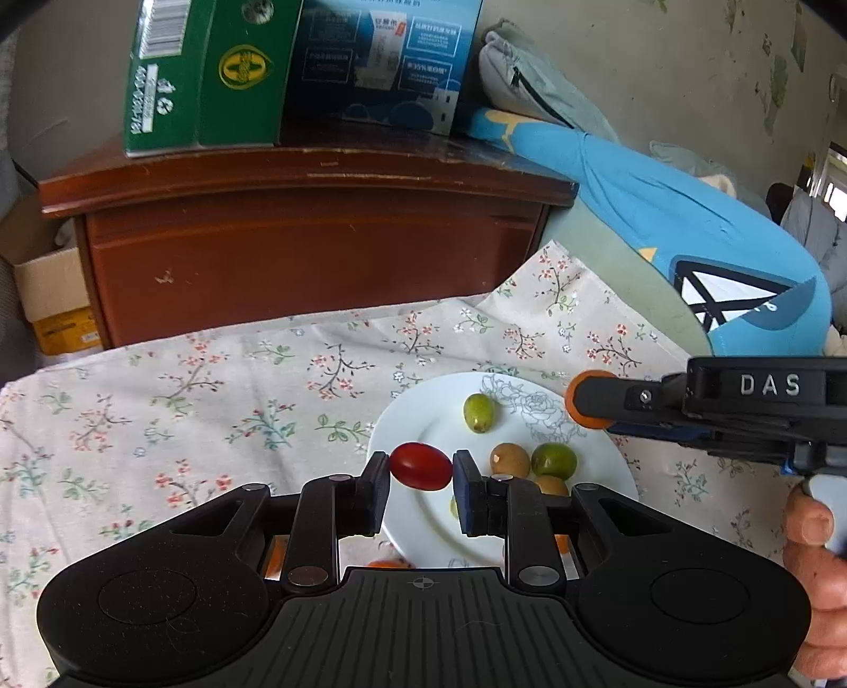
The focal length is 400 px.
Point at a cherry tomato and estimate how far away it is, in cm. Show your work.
Location: (421, 466)
Edge pixels: (415, 489), (425, 444)
Size in pixels = sqrt((425 - 415)^2 + (489 - 444)^2) = 46 px
True size ≈ 1.8 cm
Depth = focal length * true size / size in pixels = 400 * 1.8 / 46 = 15.7 cm
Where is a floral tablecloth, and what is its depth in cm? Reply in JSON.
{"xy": [212, 413], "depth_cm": 25.7}
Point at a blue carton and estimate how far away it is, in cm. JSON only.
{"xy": [381, 59], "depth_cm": 39.8}
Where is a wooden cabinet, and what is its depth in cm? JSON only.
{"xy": [318, 238], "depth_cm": 30.4}
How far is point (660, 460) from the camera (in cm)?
30.9
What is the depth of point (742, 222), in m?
0.23
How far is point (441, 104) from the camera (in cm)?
44.2
